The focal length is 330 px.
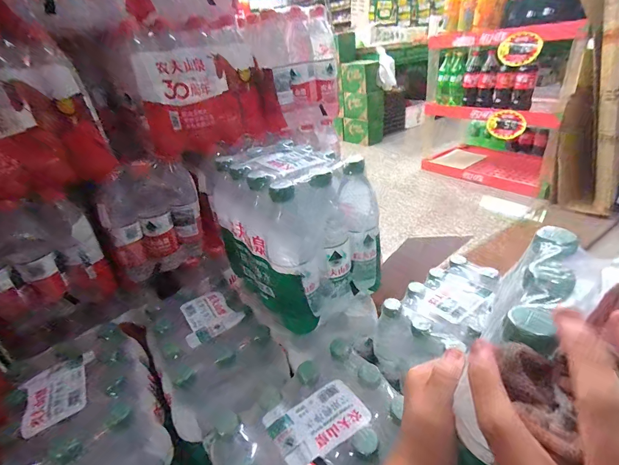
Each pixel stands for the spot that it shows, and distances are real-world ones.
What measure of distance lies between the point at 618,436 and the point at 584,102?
1963 millimetres

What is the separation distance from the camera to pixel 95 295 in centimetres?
63.2

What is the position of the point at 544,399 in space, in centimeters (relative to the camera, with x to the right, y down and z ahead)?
(13.0, 9.2, 18.3)

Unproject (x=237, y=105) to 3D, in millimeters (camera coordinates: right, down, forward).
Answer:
(-164, -289, 753)

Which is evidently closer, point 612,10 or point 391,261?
point 391,261

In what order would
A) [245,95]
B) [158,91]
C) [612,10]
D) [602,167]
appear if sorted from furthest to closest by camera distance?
[602,167]
[612,10]
[245,95]
[158,91]

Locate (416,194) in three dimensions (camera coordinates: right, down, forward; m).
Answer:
(0.671, -0.236, 2.081)

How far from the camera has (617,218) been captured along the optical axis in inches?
61.91

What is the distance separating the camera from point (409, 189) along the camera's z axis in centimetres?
215.4

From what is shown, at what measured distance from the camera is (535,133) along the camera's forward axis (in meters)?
2.250

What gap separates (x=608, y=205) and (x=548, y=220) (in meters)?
0.247

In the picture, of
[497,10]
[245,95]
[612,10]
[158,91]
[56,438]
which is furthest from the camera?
[497,10]

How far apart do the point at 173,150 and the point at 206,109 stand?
0.112 metres

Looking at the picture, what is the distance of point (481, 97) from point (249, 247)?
203.2 centimetres

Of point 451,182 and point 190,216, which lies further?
point 451,182

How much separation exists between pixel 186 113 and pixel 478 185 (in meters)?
1.956

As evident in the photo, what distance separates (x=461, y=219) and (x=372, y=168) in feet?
2.762

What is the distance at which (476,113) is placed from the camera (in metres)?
2.089

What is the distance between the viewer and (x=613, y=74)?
1.418m

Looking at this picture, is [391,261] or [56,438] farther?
[391,261]

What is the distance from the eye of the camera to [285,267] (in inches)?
17.19

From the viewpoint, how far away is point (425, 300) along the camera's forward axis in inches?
22.96

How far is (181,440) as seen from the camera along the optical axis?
475 mm
